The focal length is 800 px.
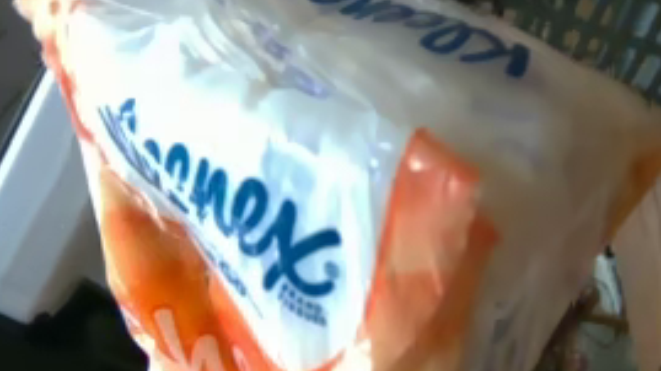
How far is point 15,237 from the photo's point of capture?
408 millimetres

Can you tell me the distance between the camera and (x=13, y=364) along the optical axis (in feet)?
1.360

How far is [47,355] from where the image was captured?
41.4 cm

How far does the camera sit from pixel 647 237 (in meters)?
0.707

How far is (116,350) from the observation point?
416 millimetres

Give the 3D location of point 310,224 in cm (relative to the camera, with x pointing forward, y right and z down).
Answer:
(7.1, -0.1, 0.4)

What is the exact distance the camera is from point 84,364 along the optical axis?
1.362 ft

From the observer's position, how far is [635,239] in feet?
2.392

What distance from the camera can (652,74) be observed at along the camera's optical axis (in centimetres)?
59.4

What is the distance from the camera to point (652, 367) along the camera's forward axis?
0.618 m

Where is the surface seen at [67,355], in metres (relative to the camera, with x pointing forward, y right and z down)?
(0.414, -0.132, 0.086)
